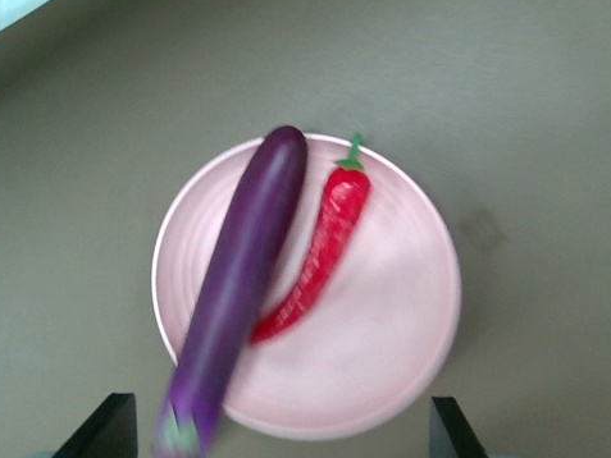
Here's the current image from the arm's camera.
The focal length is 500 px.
(1) What is the depth value of the chili pepper at (x=323, y=257)?
Solution: That's 31 cm.
(2) What distance is there between the pink plate at (x=388, y=328) and the spot at (x=276, y=195)?
Solution: That's roughly 12 cm.
(3) Compute the depth of the eggplant at (x=233, y=303) in camera coordinates.
Solution: Somewhere near 30 cm.
(4) What's the distance to the spot at (x=475, y=366) from the camera position?
Solution: Roughly 33 cm from the viewpoint.
(5) At what distance from the camera does the pink plate at (x=388, y=328) appear?
Solution: The depth is 33 cm.
